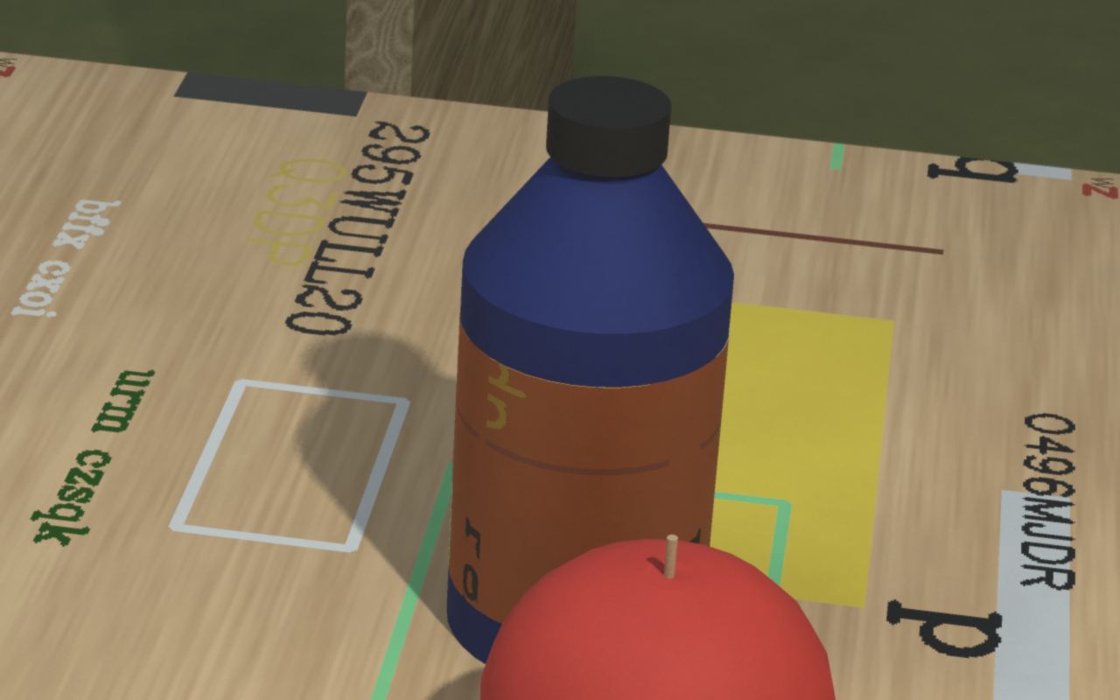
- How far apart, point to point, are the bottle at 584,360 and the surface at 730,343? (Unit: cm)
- Roughly 21.7cm
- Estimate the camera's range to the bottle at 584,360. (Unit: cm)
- Roughly 79.8cm
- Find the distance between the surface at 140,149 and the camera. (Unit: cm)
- Roughly 110.5cm
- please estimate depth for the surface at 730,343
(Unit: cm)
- Roughly 101.0cm
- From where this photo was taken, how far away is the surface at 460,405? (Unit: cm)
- Roughly 83.3cm
